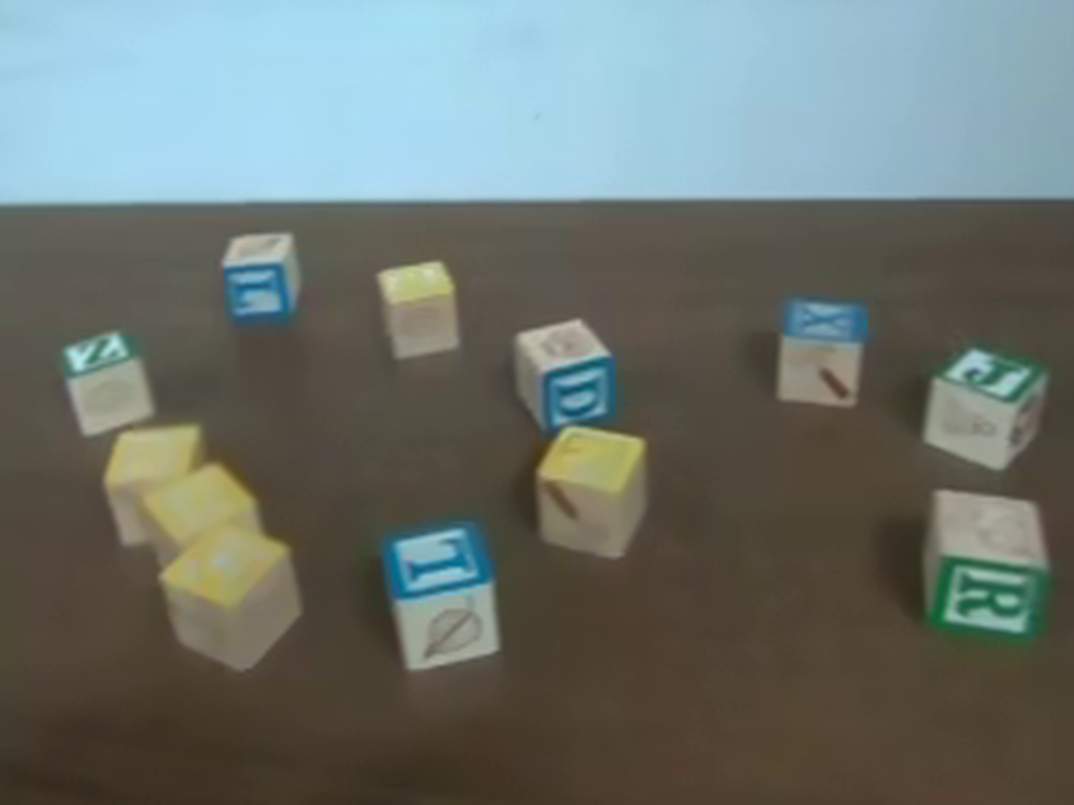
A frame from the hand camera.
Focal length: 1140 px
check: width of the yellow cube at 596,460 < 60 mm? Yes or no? Yes
